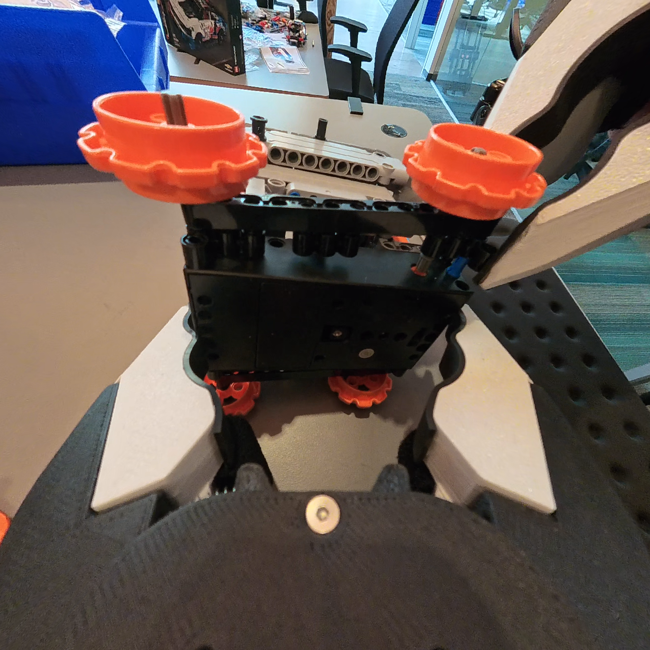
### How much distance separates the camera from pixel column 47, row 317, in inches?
It's about 6.9 in away.

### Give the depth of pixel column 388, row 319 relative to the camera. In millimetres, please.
Its depth is about 109 mm.

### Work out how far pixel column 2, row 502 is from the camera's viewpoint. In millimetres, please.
Around 126 mm.

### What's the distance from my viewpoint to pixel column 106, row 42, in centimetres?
That's 18.9 cm.

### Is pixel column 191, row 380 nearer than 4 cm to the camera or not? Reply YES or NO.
NO

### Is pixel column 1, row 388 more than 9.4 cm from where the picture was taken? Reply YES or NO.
YES

